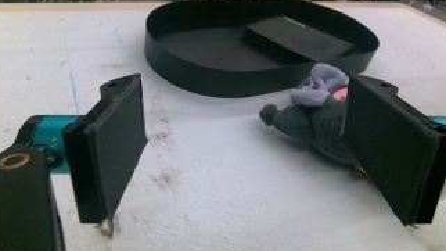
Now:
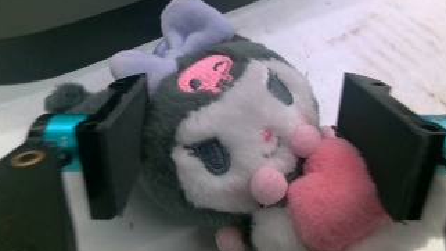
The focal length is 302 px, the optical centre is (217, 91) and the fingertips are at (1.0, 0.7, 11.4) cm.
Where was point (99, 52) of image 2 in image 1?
[261, 89]
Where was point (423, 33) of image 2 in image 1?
[433, 109]
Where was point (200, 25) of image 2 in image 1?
[332, 76]
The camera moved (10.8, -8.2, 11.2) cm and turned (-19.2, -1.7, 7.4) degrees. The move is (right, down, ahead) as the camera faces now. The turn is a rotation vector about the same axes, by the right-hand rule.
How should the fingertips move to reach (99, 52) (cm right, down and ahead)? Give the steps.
Same point in image 1: (261, 89)
Lens distortion: small
Corrected for the turn = (261, 89) rotated by (19.2, 1.7, -7.4) degrees = (266, -23)
Shift in x = 266 − 99 = 167 px
Pixels from centre = 266 − 217 = 49 px
Depth = (focal length × move right − pixels from centre × move ahead) ÷ shift = (302 × 10.8 − 49 × 11.2) ÷ 167 = (3261.6 − 548.8) ÷ 167 = 2712.8 ÷ 167 = 16.2 cm
Right of the camera = (x − centre x) × depth ÷ focal length = (99 − 217) × 16.2 ÷ 302 = -6.3 cm
Down from the camera = (y − centre y) × depth ÷ focal length = (52 − 91) × 16.2 ÷ 302 = -2.1 cm
From the fingertips = (right, down, depth) − fingertips = (-6.3, -2.1, 16.2) − (1.0, 0.7, 11.4) = (-7.3, -2.8, 4.8) cm
Would closing now pinch that exact spot? no
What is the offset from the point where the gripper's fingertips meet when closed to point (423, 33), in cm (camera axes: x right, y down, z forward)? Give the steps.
Same point in image 1: (433, 109)
Lens distortion: small
Corrected for the turn = (433, 109) rotated by (19.2, 1.7, -7.4) degrees = (453, -27)
Shift in y = -27 − 33 = -60 px
Pixels from centre = -27 − 91 = -118 px
Depth = (focal length × move down − pixels from centre × move ahead) ÷ shift = (302 × (-8.2) − (-118) × 11.2) ÷ (-60) = (-2476.4 − (-1321.6)) ÷ (-60) = -1154.8 ÷ (-60) = 19.2 cm
Right of the camera = (x − centre x) × depth ÷ focal length = (423 − 217) × 19.2 ÷ 302 = 13.1 cm
Down from the camera = (y − centre y) × depth ÷ focal length = (33 − 91) × 19.2 ÷ 302 = -3.7 cm
From the fingertips = (right, down, depth) − fingertips = (13.1, -3.7, 19.2) − (1.0, 0.7, 11.4) = (12.1, -4.4, 7.8) cm
Would closing now pinch that exact spot? no
